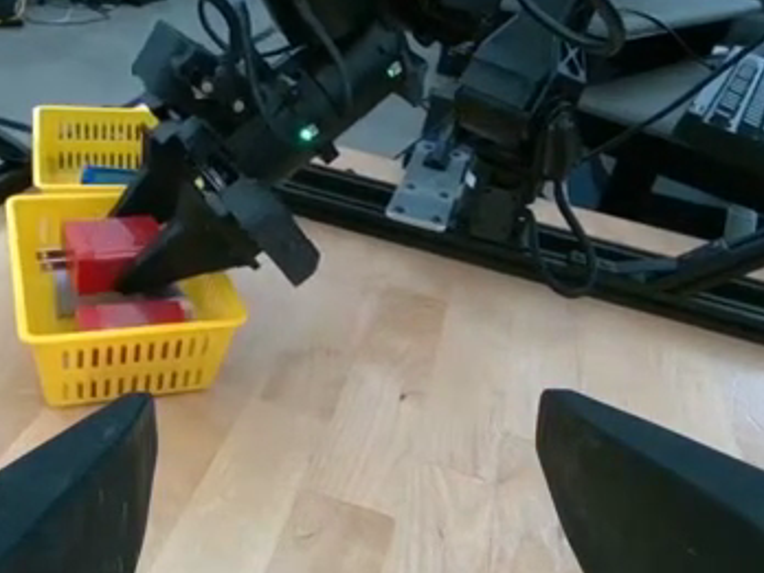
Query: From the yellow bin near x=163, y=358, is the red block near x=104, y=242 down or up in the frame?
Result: up
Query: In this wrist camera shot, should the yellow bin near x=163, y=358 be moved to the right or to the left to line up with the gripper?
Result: right
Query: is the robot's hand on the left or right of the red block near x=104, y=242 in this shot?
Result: right
